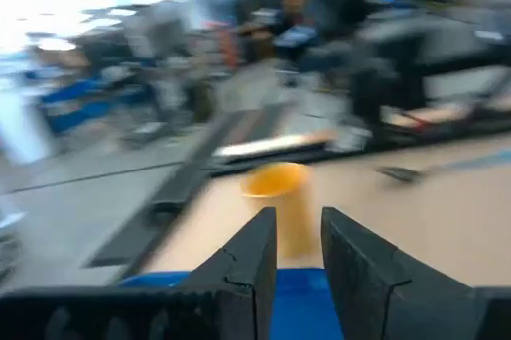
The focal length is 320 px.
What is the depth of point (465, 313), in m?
0.040
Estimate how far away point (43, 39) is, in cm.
413.5
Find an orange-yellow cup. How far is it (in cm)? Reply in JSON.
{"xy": [277, 180], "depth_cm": 43.8}
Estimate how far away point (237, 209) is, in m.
0.583
